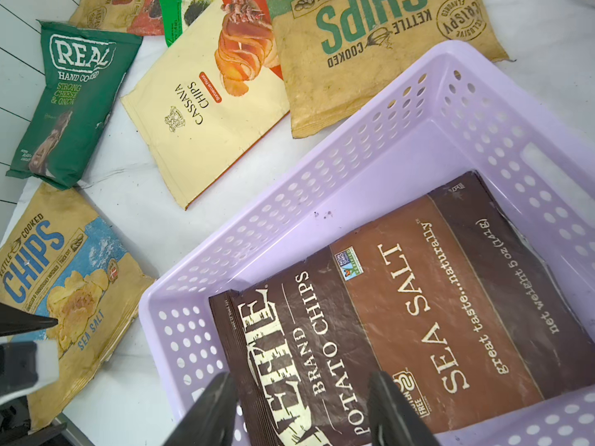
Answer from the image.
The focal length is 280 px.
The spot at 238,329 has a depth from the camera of 10.5 in.
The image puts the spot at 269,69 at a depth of 13.6 in.
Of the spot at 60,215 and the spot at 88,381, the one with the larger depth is the spot at 60,215.
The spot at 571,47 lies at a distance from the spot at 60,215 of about 25.5 in.
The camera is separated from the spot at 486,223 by 8.9 in.
